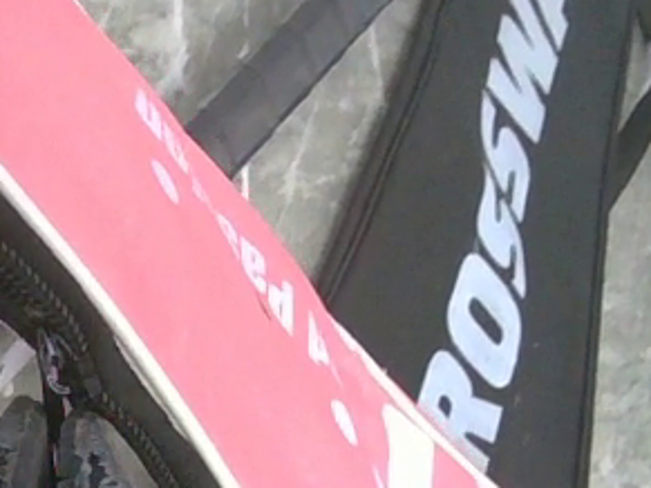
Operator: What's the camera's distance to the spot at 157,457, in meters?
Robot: 0.158
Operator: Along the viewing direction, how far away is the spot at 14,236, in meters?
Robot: 0.142
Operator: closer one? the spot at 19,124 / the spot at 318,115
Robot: spot at 19,124
